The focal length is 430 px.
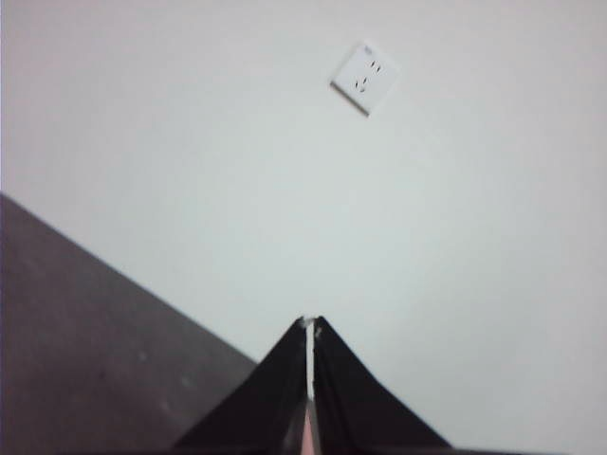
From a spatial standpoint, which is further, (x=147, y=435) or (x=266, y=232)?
(x=266, y=232)

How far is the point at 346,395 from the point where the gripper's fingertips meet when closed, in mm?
43

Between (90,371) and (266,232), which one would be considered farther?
(266,232)

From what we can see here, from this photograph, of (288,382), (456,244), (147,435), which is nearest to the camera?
(288,382)

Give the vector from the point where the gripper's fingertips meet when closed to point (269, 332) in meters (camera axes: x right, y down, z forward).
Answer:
(-0.073, 0.156, 0.642)

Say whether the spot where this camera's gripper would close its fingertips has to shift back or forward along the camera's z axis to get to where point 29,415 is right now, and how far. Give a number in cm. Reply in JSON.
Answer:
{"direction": "forward", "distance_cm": 22.7}

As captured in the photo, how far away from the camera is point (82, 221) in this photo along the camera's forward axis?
2.301ft

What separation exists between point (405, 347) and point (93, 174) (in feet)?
2.02

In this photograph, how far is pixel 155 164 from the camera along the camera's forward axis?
2.341 feet

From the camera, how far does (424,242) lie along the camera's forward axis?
799mm

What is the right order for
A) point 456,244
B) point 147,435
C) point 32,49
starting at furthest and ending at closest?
point 456,244, point 32,49, point 147,435

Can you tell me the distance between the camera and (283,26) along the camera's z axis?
73.7 cm

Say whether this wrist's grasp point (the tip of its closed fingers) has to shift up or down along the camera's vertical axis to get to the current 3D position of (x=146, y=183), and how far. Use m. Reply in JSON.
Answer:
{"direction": "up", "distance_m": 0.103}

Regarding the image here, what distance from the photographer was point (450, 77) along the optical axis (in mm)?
787

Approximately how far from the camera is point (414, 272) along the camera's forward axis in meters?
0.80

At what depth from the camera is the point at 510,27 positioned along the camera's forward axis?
79.9 cm

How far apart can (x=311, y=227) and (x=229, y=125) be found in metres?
0.23

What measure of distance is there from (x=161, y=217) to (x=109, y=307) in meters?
0.18

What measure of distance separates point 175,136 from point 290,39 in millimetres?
257

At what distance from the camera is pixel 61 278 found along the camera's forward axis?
0.58 m

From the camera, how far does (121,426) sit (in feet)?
1.36

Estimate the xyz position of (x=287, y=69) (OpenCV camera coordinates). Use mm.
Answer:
(-39, -273, 743)

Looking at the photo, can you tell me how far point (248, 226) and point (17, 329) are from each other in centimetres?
37.7

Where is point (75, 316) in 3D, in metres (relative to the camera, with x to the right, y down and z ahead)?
(-0.284, 0.107, 0.523)

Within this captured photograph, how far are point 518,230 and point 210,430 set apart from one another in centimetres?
86.0

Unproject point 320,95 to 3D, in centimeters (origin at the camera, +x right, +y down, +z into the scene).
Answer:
(1.7, -23.3, 75.5)

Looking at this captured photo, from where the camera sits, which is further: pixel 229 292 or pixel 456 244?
pixel 456 244
